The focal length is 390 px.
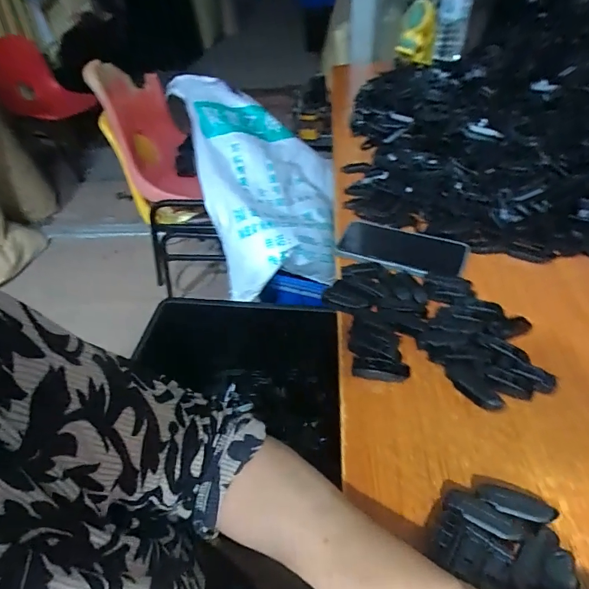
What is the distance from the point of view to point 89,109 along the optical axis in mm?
1871

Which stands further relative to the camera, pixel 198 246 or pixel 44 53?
pixel 44 53

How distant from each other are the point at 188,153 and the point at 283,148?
11.24 inches

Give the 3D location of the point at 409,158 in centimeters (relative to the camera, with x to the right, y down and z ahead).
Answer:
(19.5, -23.0, 65.9)

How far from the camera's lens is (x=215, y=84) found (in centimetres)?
108.0

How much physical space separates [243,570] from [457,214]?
19.82 inches

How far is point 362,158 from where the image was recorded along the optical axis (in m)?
0.70

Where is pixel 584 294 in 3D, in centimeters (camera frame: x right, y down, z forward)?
(34.1, 0.0, 45.8)

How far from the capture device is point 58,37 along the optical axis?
6.318 ft

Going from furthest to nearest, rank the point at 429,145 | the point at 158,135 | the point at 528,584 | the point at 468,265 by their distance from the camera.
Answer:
the point at 158,135 → the point at 429,145 → the point at 468,265 → the point at 528,584

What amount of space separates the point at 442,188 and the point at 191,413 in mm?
475

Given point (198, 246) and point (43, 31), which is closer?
point (198, 246)

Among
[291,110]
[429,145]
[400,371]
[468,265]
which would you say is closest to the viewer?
[400,371]

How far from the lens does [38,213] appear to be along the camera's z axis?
1783 millimetres

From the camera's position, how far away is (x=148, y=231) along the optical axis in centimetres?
156.5

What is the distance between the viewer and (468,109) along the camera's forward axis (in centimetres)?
70.0

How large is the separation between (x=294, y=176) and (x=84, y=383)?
3.038ft

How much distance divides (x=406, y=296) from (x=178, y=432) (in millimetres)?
298

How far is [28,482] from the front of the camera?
175 mm

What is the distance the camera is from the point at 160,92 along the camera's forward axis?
1.07 meters

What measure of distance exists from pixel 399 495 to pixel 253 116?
1.00m

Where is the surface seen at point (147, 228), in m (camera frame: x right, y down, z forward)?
(-0.588, -0.265, 1.558)

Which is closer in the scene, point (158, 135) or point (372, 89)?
point (372, 89)
